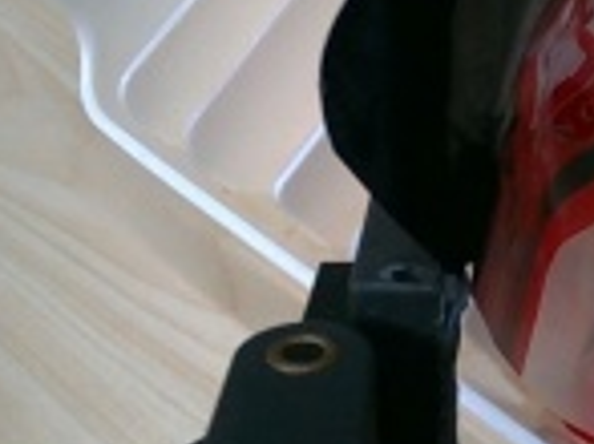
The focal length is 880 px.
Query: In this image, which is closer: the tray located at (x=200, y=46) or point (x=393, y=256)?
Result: Point (x=393, y=256) is nearer.
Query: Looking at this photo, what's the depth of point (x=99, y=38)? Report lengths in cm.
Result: Depth: 22.4 cm.
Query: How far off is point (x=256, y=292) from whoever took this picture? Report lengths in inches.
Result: Roughly 9.5 in from the viewpoint.
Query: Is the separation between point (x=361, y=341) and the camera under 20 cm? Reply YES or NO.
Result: YES
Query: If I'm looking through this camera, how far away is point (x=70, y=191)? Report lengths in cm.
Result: The depth is 29.1 cm.
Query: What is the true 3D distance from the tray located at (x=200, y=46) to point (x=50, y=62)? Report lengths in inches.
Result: That's roughly 5.3 in.
